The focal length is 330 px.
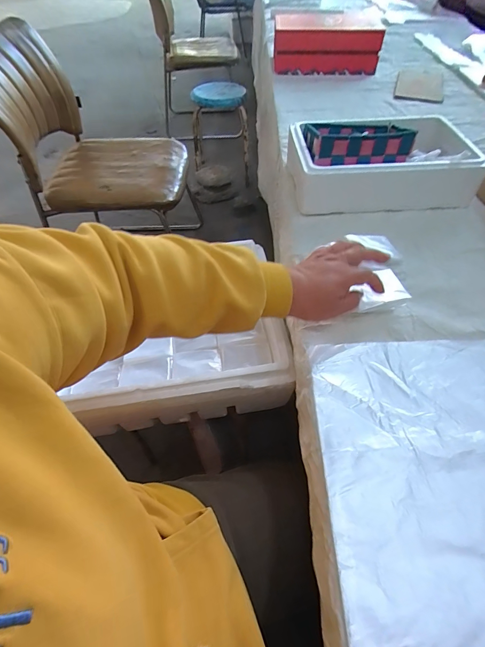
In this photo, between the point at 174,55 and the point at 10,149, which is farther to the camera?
the point at 10,149

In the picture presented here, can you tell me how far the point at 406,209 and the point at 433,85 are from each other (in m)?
0.662

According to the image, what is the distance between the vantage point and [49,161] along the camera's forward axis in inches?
73.31

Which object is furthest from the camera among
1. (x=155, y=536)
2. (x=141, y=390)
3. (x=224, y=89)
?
(x=224, y=89)

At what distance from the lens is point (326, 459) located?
35.5cm

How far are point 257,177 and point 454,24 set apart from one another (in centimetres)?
90.5

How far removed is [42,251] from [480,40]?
1.555m

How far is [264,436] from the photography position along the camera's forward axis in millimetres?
997

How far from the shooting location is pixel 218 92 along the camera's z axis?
4.530ft

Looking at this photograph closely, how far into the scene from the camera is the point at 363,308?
44.9cm

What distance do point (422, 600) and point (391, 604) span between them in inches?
1.09

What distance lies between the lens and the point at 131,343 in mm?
347

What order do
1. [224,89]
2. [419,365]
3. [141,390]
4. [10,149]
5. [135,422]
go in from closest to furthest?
[419,365] < [141,390] < [135,422] < [224,89] < [10,149]

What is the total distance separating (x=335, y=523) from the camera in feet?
1.043

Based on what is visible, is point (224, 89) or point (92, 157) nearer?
point (92, 157)

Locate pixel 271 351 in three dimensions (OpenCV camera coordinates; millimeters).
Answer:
(51, 49, 579)

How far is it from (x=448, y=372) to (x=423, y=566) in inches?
8.47

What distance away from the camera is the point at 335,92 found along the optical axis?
0.957 m

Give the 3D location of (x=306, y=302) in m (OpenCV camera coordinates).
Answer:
(0.077, -0.025, 0.399)

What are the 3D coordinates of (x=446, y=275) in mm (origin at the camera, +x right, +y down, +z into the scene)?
(317, -74, 517)

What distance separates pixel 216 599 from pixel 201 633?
1.15 inches

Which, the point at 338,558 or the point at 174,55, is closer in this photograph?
the point at 338,558

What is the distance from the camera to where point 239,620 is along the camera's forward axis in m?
0.300
